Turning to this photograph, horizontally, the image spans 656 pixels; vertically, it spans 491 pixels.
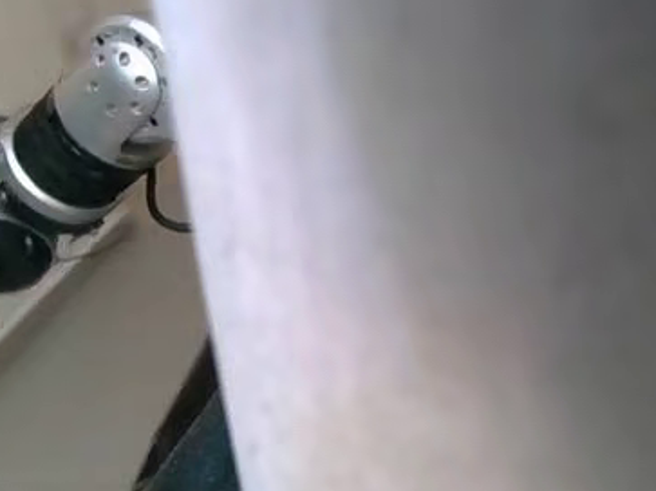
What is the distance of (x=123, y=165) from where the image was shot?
37.1cm

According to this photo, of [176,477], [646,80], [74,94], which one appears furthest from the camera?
[74,94]

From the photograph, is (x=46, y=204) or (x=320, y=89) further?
(x=46, y=204)

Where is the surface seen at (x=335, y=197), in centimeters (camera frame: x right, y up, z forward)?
(0.1, 0.3, 5.0)

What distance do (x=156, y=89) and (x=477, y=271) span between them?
0.321 m

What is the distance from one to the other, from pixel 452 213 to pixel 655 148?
13 millimetres

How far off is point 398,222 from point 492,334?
10 mm

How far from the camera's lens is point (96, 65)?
1.164ft

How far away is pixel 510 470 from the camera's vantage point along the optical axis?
0.054m

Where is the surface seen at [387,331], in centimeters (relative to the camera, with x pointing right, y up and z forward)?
(0.4, -0.6, 5.2)

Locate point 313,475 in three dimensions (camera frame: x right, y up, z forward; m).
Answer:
(-0.001, -0.019, 0.061)

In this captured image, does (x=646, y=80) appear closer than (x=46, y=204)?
Yes

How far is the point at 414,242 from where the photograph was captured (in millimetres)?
49

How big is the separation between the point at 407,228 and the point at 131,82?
32.5cm

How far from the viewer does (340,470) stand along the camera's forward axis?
0.059m

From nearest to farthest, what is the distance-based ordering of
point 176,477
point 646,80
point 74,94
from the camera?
point 646,80 < point 176,477 < point 74,94

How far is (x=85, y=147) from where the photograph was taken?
36.8 centimetres

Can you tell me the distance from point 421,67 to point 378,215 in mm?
10

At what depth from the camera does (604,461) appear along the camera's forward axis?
0.170 ft

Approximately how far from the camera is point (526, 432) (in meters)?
0.052

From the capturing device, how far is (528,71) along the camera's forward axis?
1.69 inches

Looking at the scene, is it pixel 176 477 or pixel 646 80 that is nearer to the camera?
pixel 646 80
